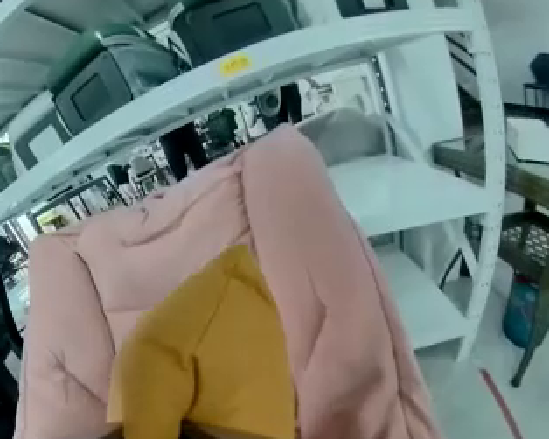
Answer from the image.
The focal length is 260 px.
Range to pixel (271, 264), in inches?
around 17.8 inches
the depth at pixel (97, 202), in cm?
around 391.6 centimetres
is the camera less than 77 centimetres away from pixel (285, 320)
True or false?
true
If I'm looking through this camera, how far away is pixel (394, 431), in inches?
around 9.0 inches
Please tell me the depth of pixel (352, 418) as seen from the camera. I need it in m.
around 0.253 metres
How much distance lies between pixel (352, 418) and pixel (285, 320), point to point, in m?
around 0.188 metres
